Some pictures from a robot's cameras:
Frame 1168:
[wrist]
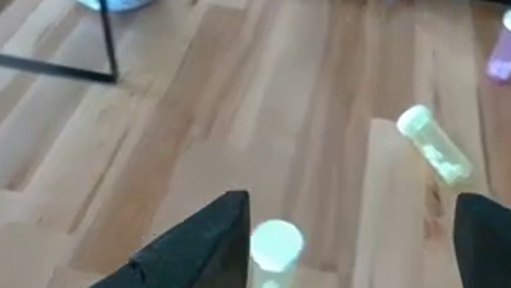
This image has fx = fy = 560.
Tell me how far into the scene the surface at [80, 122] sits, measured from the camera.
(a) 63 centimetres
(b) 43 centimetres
(b)
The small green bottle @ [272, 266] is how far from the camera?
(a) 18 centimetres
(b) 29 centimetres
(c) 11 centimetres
(b)
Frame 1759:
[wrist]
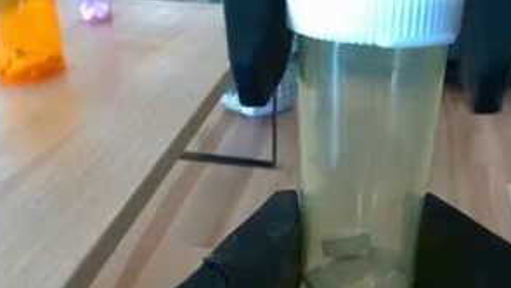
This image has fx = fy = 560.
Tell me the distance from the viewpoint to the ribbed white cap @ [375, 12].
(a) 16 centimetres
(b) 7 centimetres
(b)
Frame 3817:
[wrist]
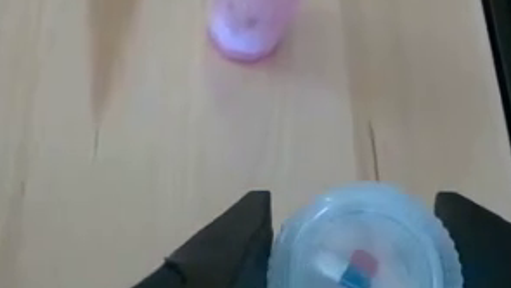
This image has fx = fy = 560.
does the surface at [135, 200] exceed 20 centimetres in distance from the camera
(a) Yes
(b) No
(b)
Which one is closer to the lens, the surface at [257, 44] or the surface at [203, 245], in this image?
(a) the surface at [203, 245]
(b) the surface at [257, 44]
(a)
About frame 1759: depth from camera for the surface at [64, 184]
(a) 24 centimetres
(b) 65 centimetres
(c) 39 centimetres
(a)
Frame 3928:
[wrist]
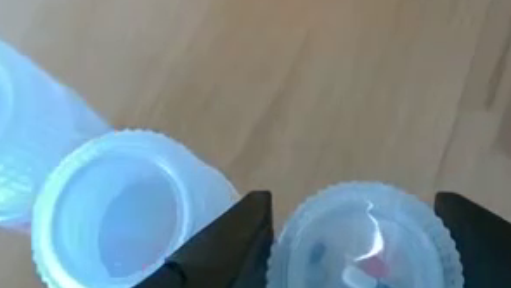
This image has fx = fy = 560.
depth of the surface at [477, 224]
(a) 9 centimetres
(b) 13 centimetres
(a)
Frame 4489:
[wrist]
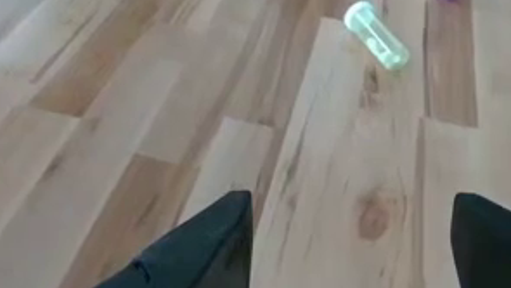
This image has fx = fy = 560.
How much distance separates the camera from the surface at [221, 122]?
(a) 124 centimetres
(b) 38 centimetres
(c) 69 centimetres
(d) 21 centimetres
(b)
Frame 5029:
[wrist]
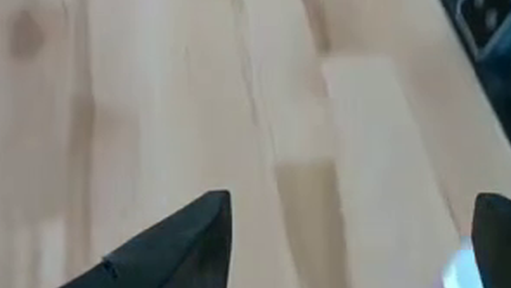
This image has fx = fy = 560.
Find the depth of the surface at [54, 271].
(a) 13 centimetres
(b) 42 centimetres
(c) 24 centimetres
(c)
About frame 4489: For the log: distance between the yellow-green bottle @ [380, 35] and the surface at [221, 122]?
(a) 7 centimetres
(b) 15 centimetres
(b)
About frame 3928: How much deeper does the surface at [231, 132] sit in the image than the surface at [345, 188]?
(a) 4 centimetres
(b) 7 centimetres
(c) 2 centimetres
(b)
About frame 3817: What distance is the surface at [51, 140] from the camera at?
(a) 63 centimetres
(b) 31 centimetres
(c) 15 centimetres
(c)
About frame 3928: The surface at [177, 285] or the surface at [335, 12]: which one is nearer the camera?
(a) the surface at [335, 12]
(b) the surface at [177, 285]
(b)
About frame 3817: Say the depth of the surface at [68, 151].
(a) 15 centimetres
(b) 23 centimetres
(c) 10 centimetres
(a)
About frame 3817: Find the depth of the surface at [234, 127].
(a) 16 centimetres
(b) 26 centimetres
(a)
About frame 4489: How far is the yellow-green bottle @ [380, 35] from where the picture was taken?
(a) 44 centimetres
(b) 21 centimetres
(a)
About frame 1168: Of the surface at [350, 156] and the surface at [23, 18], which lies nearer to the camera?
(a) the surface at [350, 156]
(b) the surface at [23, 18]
(a)
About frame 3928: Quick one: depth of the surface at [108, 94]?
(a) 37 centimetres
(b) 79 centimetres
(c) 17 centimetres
(c)
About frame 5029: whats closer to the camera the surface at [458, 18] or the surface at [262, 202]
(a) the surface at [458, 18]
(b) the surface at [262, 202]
(b)
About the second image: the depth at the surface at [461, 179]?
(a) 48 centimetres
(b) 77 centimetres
(a)
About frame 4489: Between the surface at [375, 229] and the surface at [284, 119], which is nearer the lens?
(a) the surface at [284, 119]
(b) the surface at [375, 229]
(b)
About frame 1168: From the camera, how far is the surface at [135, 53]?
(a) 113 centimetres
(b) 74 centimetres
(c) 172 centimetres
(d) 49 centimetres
(d)
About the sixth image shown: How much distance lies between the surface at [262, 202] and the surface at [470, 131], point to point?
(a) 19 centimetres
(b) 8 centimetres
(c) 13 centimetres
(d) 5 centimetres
(c)
